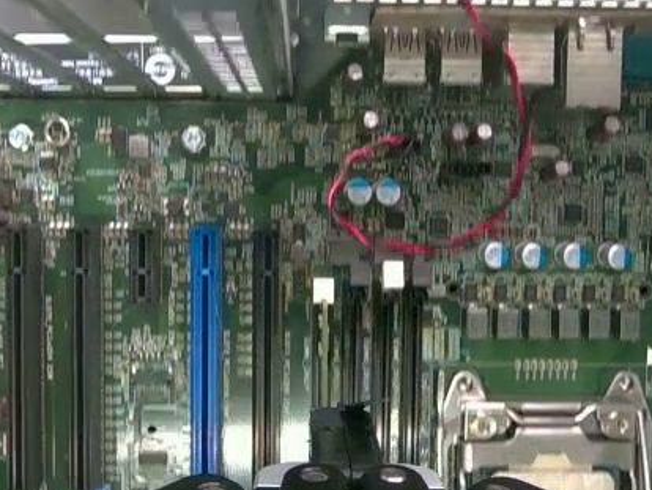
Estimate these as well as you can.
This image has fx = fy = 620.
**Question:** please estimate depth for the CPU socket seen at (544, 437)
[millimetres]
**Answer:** 212 mm

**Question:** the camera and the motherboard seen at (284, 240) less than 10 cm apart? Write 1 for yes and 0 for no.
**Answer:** 0

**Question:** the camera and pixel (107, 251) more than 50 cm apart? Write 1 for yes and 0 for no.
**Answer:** 0

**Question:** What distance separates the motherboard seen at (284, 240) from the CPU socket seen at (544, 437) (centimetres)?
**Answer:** 11.0 cm

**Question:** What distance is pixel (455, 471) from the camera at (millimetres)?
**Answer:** 214 mm

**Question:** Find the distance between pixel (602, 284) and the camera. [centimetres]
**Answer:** 21.5 cm

